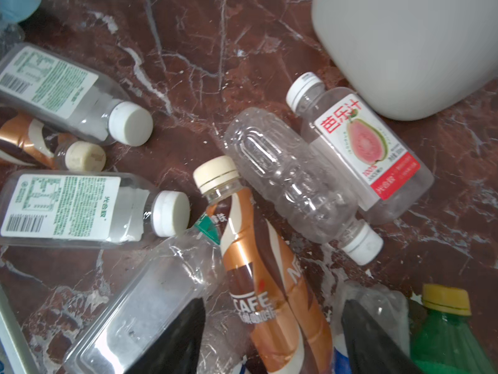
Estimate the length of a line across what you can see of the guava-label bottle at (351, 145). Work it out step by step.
Actual size: about 15.5 cm
Opposite edges: (293, 83), (409, 207)
Size in pixels = sqrt((409 - 293)^2 + (207 - 83)^2) = 170 px
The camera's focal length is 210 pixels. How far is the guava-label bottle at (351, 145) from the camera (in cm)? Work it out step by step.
Distance = focal length * actual size / size in pixels = 210 * 15.5 / 170 = 19.1 cm
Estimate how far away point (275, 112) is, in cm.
25.3
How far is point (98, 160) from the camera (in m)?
0.224
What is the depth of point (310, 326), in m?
0.148
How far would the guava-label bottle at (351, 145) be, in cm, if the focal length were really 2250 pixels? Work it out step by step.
Distance = focal length * actual size / size in pixels = 2250 * 15.5 / 170 = 205.1 cm
